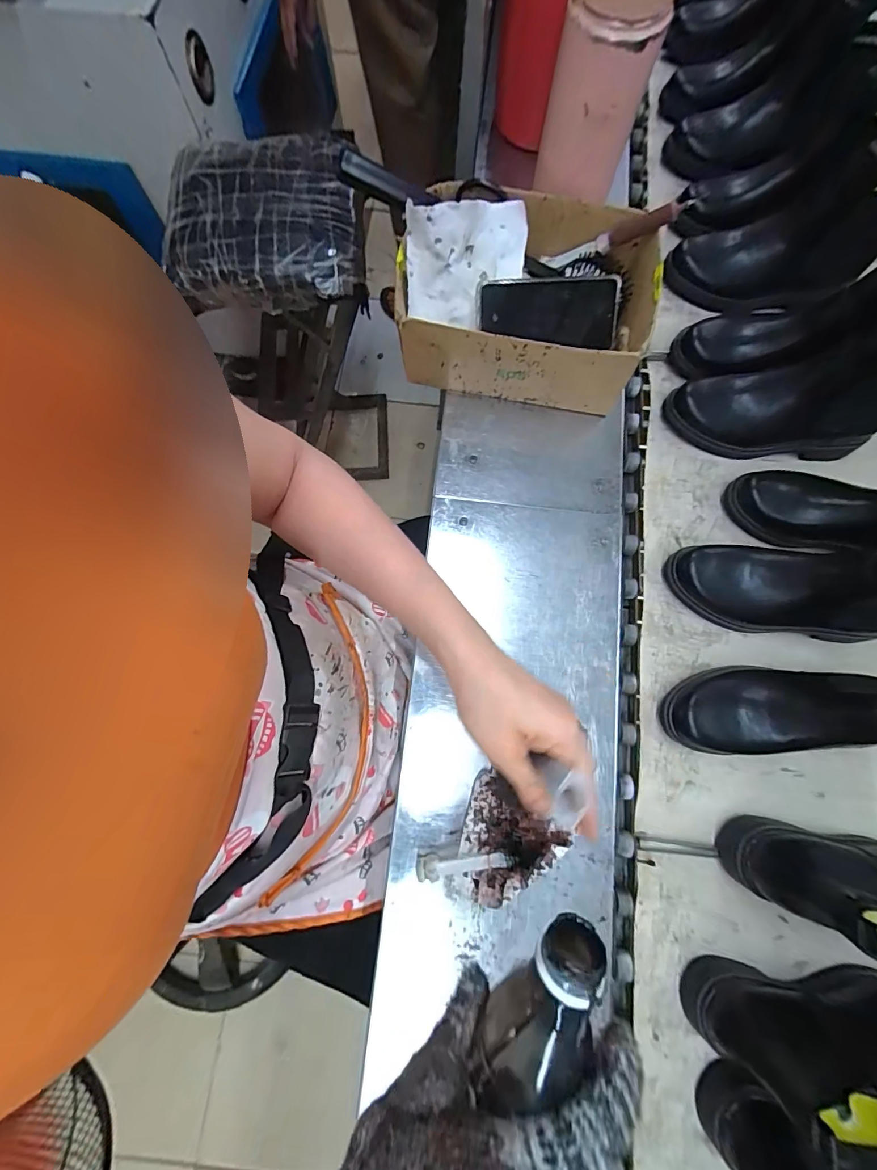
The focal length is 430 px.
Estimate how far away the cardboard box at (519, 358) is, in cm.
52.3
